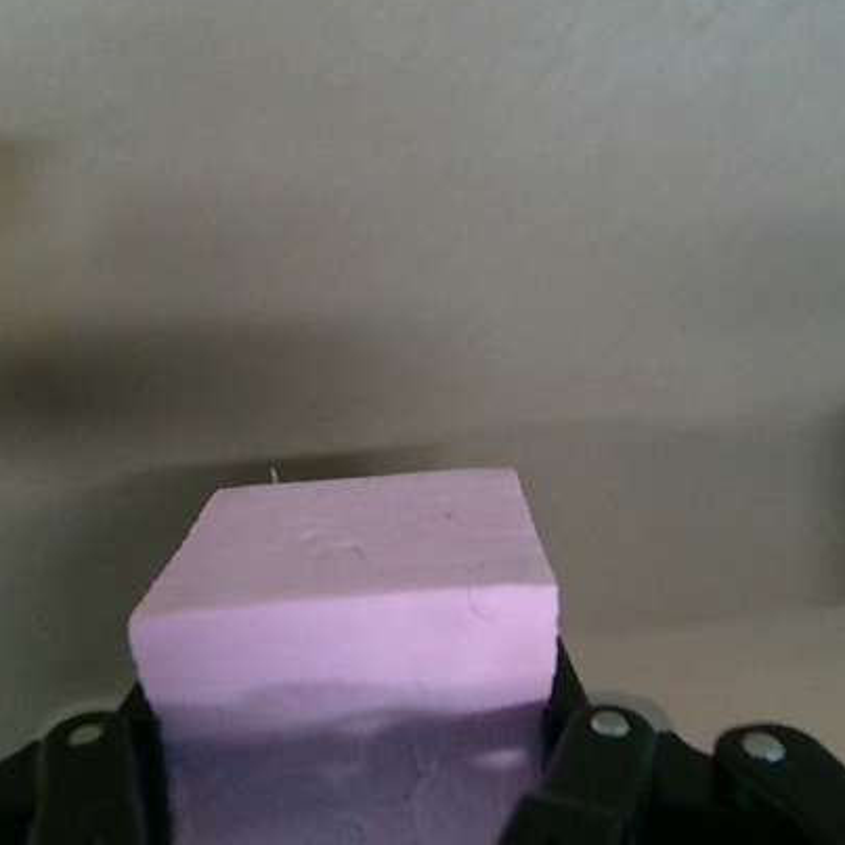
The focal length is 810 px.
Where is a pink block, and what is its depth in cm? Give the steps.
Pixel: (344, 640)
Edge pixels: (135, 657), (554, 657)
Apparent span = 554 - 135 = 419 px
Physical span: about 6.2 cm
Distance = focal length * physical span / apparent span = 810 * 6.2 / 419 = 12.0 cm
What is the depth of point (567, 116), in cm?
22.2
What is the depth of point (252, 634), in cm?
11.7
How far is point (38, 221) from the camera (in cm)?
23.0
